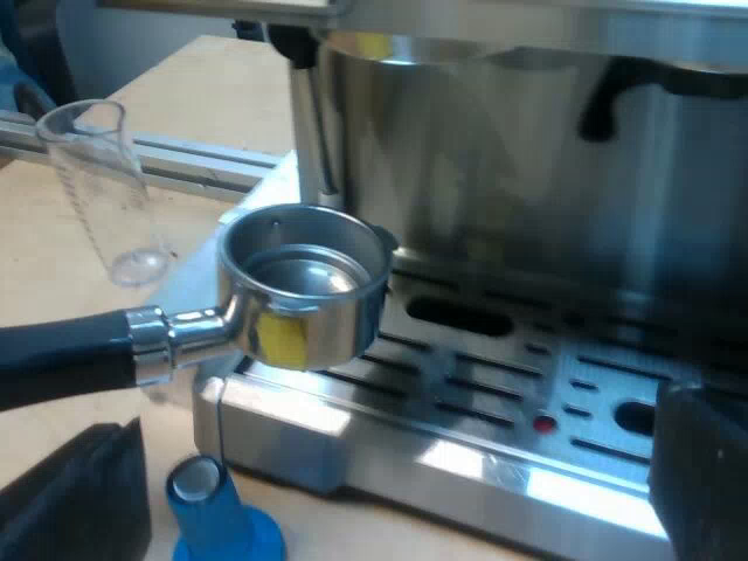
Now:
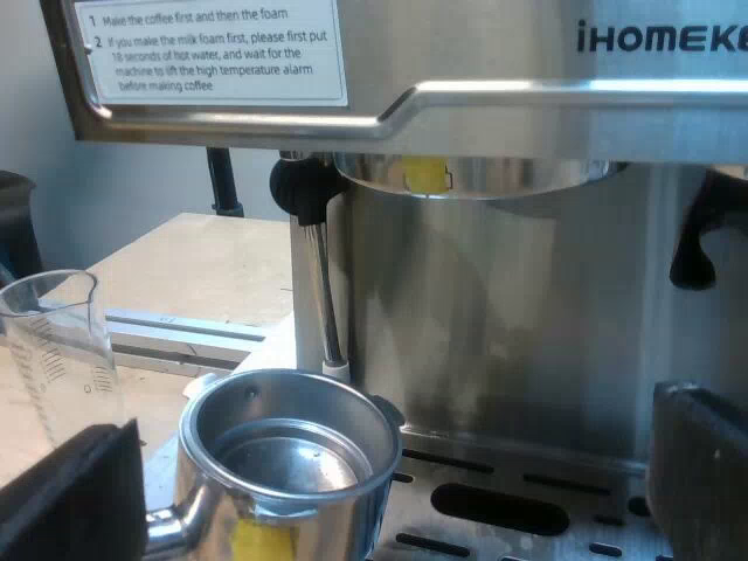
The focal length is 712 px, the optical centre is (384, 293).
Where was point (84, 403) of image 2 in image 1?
[122, 218]
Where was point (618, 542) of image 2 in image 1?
[549, 344]
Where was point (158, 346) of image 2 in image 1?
[183, 169]
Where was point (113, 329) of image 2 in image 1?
[142, 152]
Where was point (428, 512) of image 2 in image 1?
[402, 316]
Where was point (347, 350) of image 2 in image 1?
[343, 181]
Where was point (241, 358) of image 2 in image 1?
[255, 182]
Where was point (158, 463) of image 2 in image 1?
[189, 270]
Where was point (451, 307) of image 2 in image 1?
[430, 147]
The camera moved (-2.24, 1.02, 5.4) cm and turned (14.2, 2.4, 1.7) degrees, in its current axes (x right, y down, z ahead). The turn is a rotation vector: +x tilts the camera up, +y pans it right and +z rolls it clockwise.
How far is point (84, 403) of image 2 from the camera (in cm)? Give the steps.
In image 1: (122, 218)
Lens distortion: small
Without the rotation = (122, 218) rotated by (-14.2, -2.4, -1.7) degrees = (86, 404)
Disparity in x = 86 - 84 = 2 px, too small to triangulate
Estimated depth: about 39.1 cm
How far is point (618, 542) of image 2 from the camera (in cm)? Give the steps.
In image 1: (549, 344)
Lens distortion: small
Without the rotation = (549, 344) rotated by (-14.2, -2.4, -1.7) degrees = (529, 522)
Disparity in x = 529 - 618 = -89 px
Pixels from centre = 529 - 384 = 145 px
Depth = (focal length * move right - pixels from centre * move ahead) / disparity = (712 * (-2.24) - 145 * 5.4) / (-89) = (-1594.88 - 783) / (-89) = -2377.88 / (-89) = 26.7 cm
